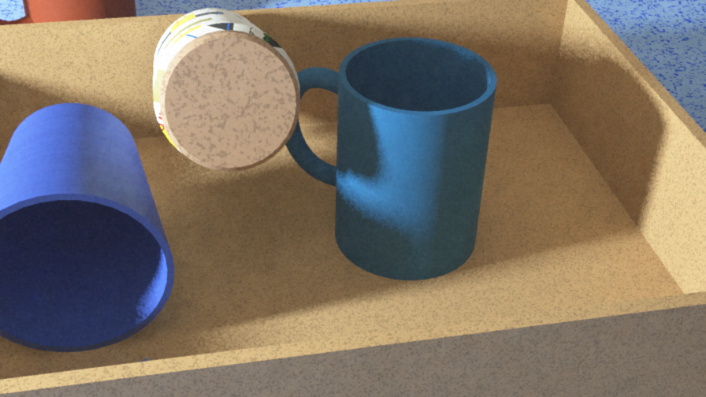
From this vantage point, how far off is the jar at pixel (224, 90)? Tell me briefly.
It's 39.5 centimeters away.
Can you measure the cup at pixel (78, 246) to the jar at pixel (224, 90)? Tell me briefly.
Somewhere around 12.0 centimeters.
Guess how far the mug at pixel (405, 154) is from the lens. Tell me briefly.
42.4 centimeters or so.
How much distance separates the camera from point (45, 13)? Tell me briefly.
Depth: 60.9 centimeters.
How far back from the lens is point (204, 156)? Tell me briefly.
Roughly 40.0 centimeters.
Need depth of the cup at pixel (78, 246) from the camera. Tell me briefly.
About 46.1 centimeters from the camera.
